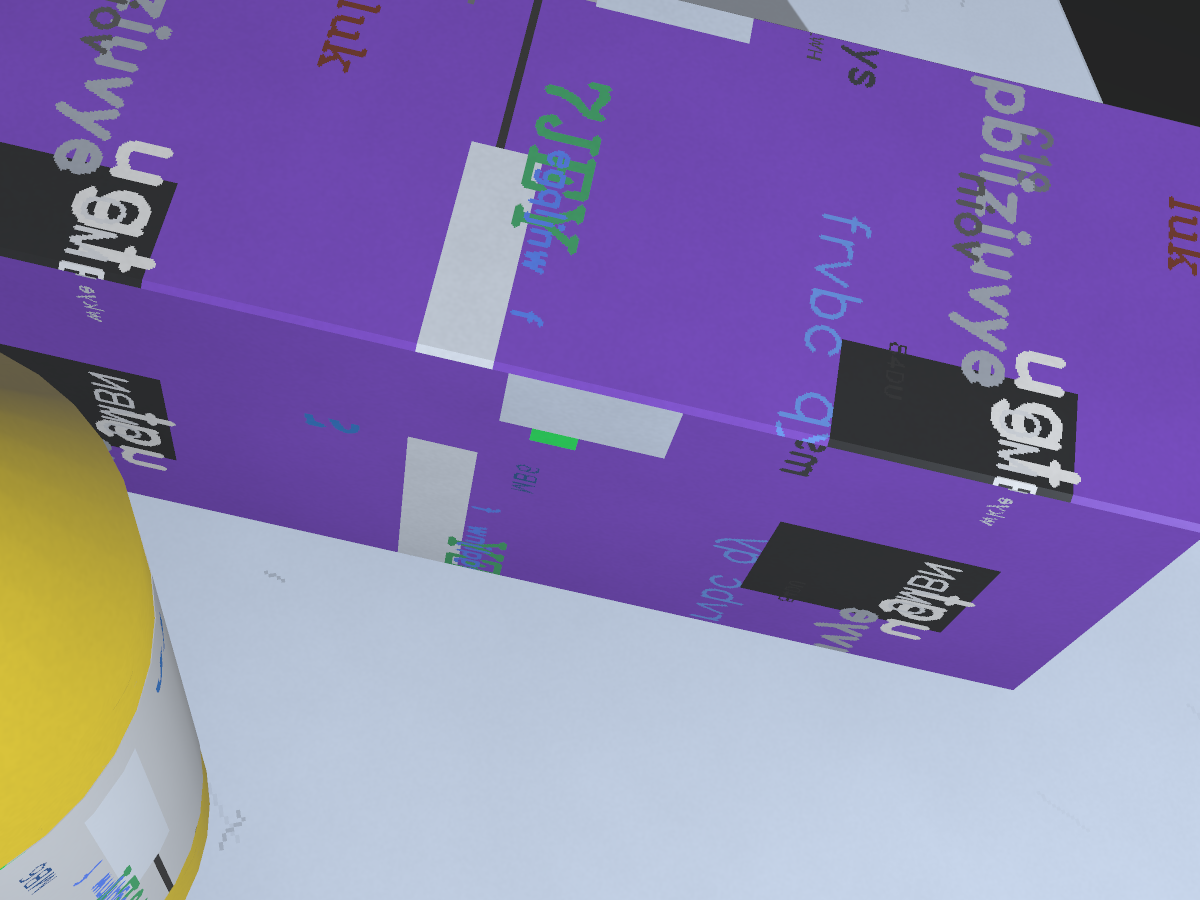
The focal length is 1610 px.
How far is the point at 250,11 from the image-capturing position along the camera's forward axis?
0.222 m

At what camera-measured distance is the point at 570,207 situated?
0.215 meters

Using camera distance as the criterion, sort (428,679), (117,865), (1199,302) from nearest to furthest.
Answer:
(117,865) → (1199,302) → (428,679)

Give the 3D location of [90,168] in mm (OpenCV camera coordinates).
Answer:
(-66, -36, 207)

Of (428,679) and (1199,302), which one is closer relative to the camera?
(1199,302)

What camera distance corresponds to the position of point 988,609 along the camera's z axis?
242mm

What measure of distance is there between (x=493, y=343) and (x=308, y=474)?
0.051 meters

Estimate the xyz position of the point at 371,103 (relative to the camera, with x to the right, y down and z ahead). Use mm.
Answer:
(-31, -47, 218)

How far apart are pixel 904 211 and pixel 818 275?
0.057ft

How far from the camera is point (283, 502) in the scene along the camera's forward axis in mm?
253

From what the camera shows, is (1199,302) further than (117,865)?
Yes

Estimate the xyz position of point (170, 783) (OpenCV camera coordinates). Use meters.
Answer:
(-0.052, 0.040, 0.195)

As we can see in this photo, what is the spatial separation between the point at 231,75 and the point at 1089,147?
0.122 meters

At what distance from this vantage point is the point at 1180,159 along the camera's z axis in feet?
0.770

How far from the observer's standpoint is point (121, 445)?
9.65 inches

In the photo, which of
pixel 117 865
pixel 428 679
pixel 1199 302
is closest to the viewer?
pixel 117 865

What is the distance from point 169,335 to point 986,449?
0.108m

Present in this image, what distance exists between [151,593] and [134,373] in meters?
0.062

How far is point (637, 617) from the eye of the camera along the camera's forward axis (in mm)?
265

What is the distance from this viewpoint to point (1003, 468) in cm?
20.8

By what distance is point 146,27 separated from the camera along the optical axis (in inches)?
8.59

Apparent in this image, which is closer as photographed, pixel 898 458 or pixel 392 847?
pixel 898 458

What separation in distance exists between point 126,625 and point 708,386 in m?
0.083
